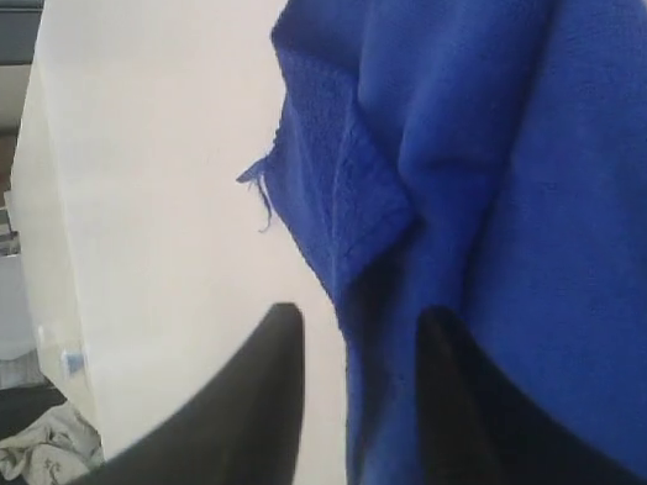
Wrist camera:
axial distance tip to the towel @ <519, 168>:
3.9 centimetres.
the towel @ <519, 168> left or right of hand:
Right.
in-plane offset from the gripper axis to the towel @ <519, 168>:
Right 4.0 centimetres; up 2.6 centimetres.
